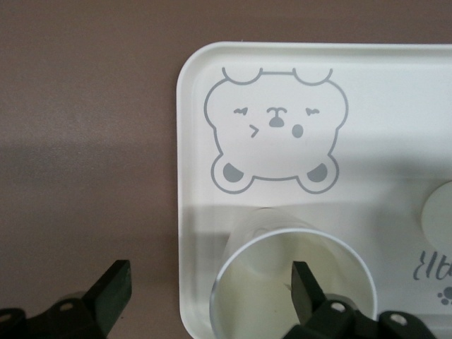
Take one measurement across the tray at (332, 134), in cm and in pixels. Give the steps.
Actual size ≈ 18.9 cm
Edge pixels: (179, 190), (433, 190)
Apparent size = 433 - 179 = 254 px
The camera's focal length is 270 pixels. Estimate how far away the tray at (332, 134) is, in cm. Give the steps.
Distance = focal length × actual size / apparent size = 270 × 18.9 / 254 = 20.1 cm
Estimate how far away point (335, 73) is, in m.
0.195
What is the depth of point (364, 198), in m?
0.204
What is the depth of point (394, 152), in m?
0.201
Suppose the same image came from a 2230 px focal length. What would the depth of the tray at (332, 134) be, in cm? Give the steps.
Distance = focal length × actual size / apparent size = 2230 × 18.9 / 254 = 165.9 cm
